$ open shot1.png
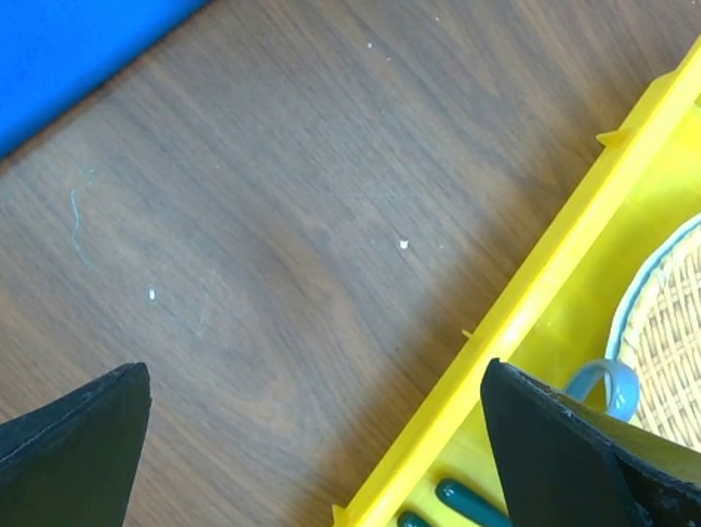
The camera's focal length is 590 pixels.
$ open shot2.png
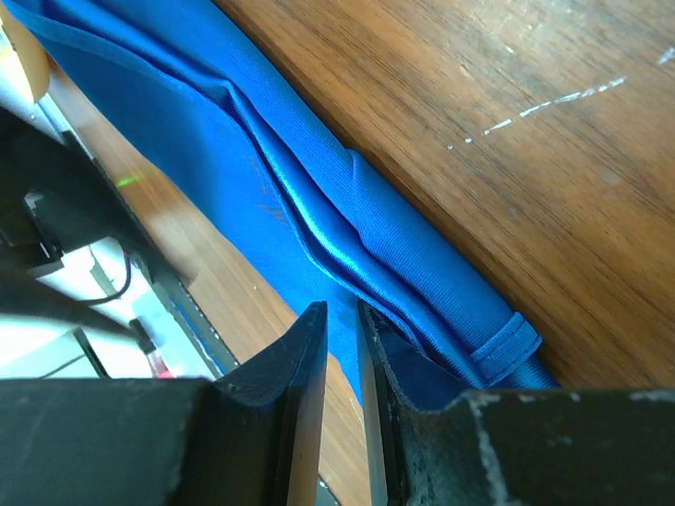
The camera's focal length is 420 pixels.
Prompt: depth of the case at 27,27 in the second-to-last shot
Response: I'd estimate 28 centimetres.

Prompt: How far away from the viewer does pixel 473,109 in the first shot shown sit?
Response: Roughly 32 centimetres from the viewpoint.

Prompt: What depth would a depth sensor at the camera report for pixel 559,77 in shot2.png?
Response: Depth: 7 centimetres.

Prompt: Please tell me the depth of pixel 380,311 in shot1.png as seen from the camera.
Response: Close to 33 centimetres.

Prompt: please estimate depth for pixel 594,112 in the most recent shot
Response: About 7 centimetres from the camera.

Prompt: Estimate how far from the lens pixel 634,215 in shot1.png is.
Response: Roughly 33 centimetres from the viewpoint.

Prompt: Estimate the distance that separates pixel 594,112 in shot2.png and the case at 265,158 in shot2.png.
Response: Approximately 10 centimetres.

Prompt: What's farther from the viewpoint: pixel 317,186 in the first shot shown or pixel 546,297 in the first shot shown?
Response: That's pixel 317,186 in the first shot shown.

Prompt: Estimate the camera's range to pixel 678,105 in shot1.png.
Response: Around 27 centimetres.

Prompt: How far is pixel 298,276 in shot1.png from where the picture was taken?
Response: Estimated at 32 centimetres.

